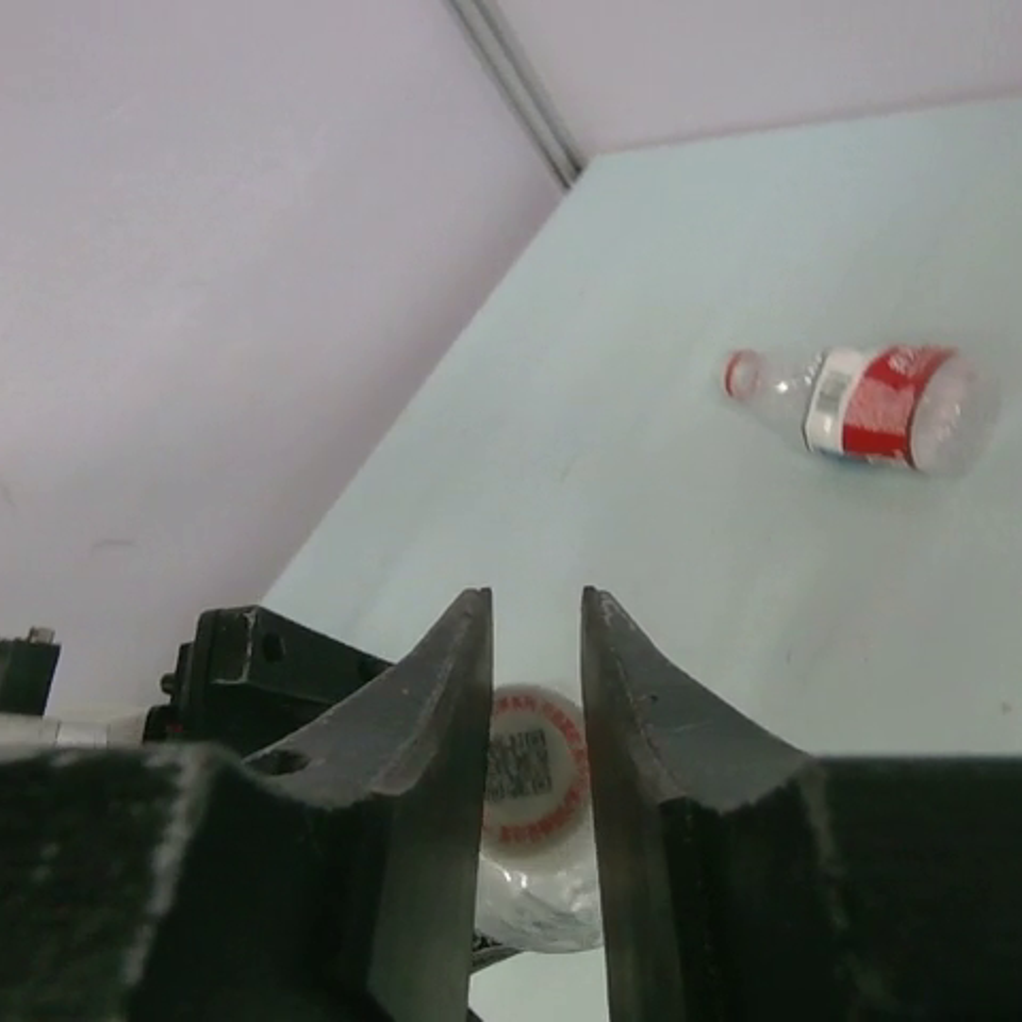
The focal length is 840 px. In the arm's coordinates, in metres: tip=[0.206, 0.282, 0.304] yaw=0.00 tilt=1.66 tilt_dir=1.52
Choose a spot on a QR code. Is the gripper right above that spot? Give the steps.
QR code: pixel (520, 756)
Going straight down, the gripper lands at: (941, 995)
Error right in the image ≈ -0.007 m
Error up in the image ≈ -0.024 m (measured parallel to the ground, though from here the point appears above the landing spot)
Image right, in the arm's axes = (cos(yaw), sin(yaw)) = (cos(0.00), sin(0.00)) = (1.000, 0.000)
Image up, in the arm's axes = (-sin(yaw), cos(yaw)) = (0.000, 1.000)
Move = error right * image right + error up * image up = -0.007 * (1.000, 0.000) + (-0.024) * (0.000, 1.000) = (-0.007, -0.024) m
Goal = tip + move = (0.206, 0.282) + (-0.007, -0.024) = (0.199, 0.258) m
Length of the move = sqrt((-0.007)^2 + (-0.024)^2) = 0.025 m
Lined up (within 0.02 m)? 0.025 >= 0.02, so no
